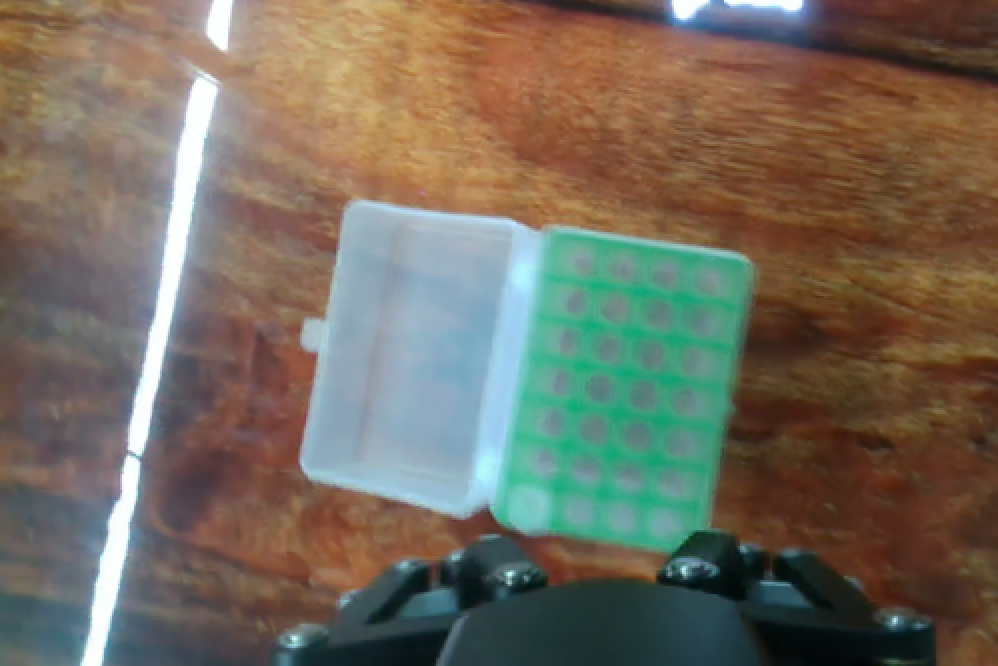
Q: depth from camera for the shorter green-topped box at (529, 353)
Reply in plain English.
A: I'd say 36.3 centimeters.
Q: To grasp the shorter green-topped box at (529, 353), what opening width is needed? Reply in plain English.
A: Around 11.5 centimeters across.
